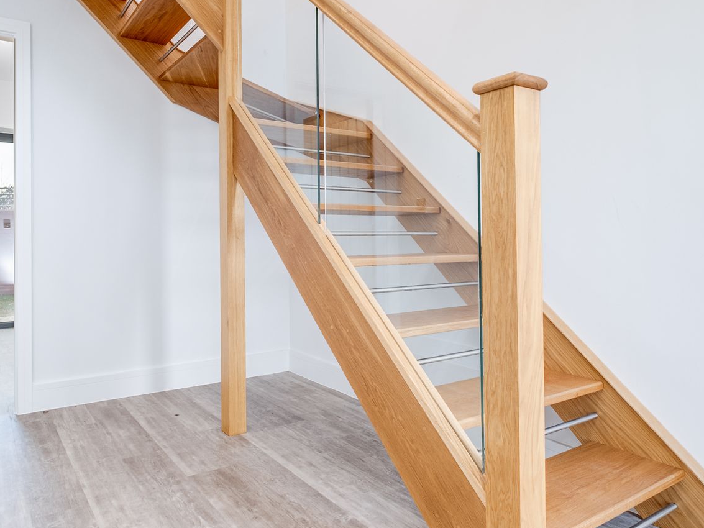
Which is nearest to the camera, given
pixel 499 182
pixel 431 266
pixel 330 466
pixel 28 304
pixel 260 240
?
pixel 499 182

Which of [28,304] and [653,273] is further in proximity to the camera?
[28,304]

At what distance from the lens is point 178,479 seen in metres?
2.02

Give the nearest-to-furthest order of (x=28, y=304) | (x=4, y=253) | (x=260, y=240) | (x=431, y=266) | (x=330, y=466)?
(x=431, y=266) < (x=330, y=466) < (x=28, y=304) < (x=260, y=240) < (x=4, y=253)

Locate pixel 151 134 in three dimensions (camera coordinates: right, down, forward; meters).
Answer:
(-1.18, -0.76, 3.04)

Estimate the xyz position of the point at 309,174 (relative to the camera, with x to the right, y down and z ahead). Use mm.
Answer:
(-165, -332, 1987)

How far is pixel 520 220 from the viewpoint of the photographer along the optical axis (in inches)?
49.2

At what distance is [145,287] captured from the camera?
120 inches

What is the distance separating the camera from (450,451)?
145 cm

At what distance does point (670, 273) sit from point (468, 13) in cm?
134

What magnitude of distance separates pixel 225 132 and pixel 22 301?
1.39 meters

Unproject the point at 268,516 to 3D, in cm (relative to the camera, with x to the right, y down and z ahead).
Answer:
(-28, 82, 180)

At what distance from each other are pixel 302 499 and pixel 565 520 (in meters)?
0.85

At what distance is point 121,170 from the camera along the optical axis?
295cm

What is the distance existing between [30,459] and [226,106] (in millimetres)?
1729

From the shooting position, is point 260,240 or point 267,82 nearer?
point 267,82

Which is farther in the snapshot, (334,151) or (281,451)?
(281,451)

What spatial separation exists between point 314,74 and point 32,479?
6.05 ft

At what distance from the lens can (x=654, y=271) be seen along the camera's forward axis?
1.89m

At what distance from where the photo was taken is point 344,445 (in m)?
2.44

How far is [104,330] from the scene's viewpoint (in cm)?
291

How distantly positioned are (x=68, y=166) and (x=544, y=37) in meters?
2.37

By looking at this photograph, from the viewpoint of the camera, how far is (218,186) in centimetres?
328
